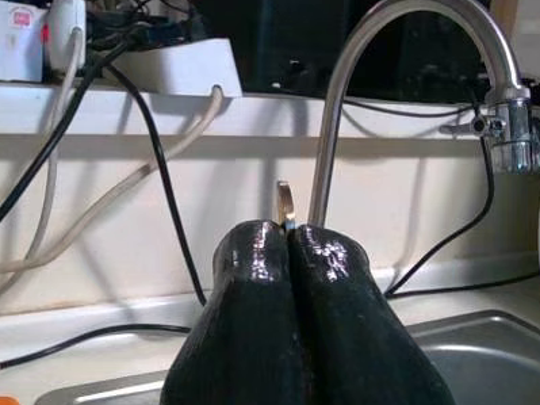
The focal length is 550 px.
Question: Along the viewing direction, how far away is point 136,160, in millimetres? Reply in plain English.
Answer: Close to 502 millimeters.

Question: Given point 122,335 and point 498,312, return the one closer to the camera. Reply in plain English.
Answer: Point 122,335 is closer.

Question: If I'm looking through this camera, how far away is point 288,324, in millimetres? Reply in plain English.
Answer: I'd estimate 69 millimeters.

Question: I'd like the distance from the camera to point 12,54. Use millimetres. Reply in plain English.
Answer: The depth is 459 millimeters.

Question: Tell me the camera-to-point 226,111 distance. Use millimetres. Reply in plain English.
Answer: Somewhere near 493 millimeters.

